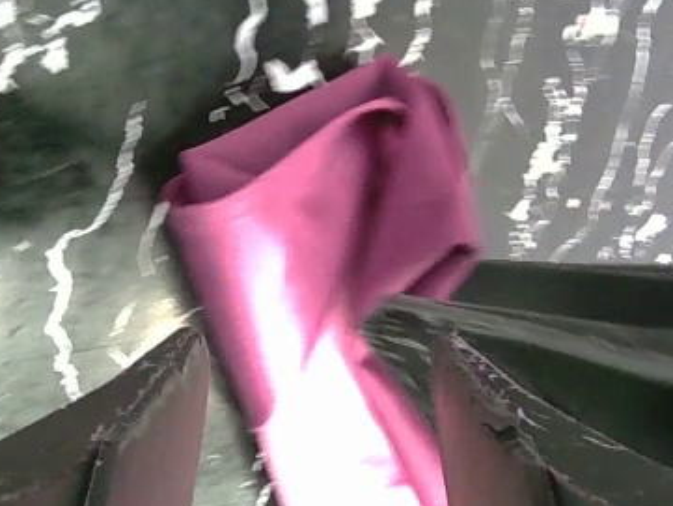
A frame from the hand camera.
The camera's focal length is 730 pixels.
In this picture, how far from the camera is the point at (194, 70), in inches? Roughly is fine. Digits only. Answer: 7
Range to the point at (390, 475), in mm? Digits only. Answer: 264
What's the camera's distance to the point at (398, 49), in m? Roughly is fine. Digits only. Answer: 0.23
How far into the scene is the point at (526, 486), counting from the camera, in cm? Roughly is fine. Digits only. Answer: 8
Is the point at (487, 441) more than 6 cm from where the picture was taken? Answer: Yes.
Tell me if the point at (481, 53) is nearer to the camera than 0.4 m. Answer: Yes.
